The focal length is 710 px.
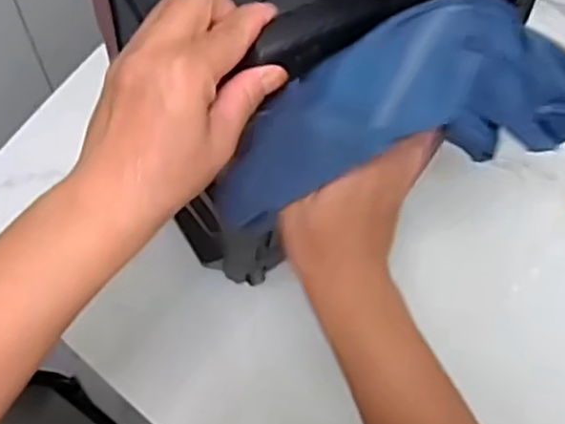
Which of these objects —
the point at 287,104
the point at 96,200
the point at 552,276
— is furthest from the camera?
the point at 552,276

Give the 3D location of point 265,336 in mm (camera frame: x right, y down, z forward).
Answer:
(-21, 148, 832)

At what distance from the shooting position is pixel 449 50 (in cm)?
38.2

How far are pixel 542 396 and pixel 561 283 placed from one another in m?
0.137

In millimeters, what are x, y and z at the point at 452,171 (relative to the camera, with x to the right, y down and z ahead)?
(203, -48, 867)

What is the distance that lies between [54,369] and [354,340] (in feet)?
2.354

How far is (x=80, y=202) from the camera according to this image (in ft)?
1.078

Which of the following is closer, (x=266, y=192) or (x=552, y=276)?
(x=266, y=192)

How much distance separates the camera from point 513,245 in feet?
2.838

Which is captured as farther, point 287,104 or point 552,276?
point 552,276

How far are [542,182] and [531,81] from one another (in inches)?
17.32

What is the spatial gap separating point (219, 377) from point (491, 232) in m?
0.370

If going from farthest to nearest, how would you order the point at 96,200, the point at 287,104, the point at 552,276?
the point at 552,276 > the point at 287,104 > the point at 96,200

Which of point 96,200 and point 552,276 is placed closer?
point 96,200

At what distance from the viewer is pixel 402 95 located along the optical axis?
0.388 m

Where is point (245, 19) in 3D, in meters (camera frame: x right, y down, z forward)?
(-0.019, -0.095, 0.356)

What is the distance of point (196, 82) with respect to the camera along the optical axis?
12.72 inches

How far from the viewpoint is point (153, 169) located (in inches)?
12.90

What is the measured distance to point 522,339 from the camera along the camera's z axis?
86.7 centimetres

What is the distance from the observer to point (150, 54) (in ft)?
1.088

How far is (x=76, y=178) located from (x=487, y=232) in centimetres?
64.2

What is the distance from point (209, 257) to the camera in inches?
27.15

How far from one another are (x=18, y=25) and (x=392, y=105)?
954 mm
